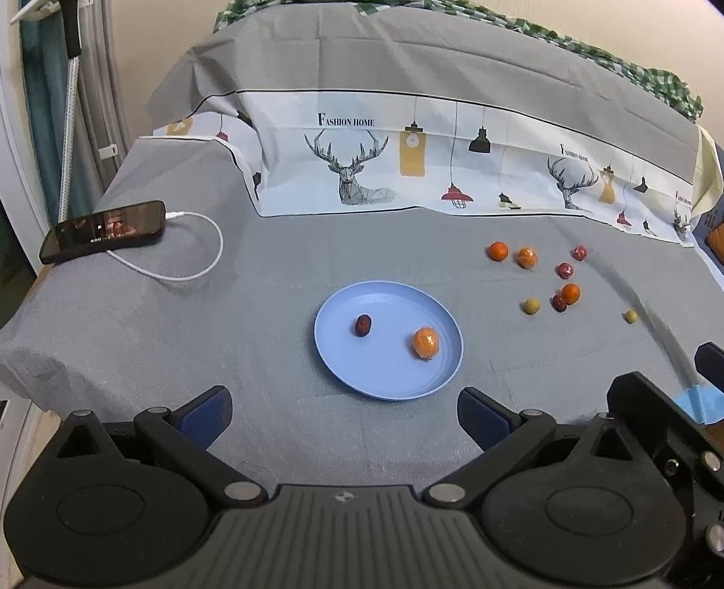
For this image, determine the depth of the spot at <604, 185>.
31.4 in

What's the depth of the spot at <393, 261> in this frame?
23.5 in

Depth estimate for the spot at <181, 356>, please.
11.9 in

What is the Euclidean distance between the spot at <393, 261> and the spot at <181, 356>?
15.4 in

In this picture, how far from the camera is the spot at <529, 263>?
24.3 in

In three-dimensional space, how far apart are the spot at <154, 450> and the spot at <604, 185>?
43.9 in

